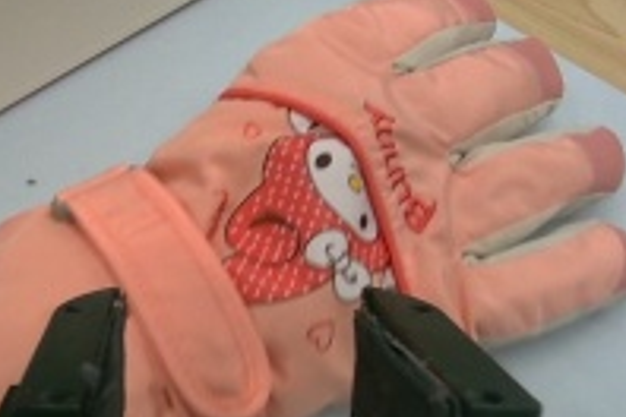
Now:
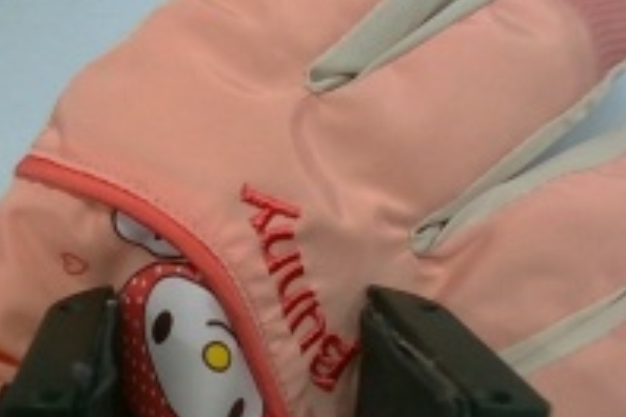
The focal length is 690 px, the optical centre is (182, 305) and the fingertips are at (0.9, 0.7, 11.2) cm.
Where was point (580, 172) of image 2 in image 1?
[538, 143]
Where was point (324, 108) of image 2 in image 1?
[400, 82]
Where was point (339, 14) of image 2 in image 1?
[408, 38]
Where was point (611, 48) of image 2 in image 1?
[548, 90]
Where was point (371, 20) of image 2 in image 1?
[424, 44]
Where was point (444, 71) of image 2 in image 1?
[461, 75]
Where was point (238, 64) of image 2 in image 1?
[355, 52]
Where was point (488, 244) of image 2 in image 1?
[493, 169]
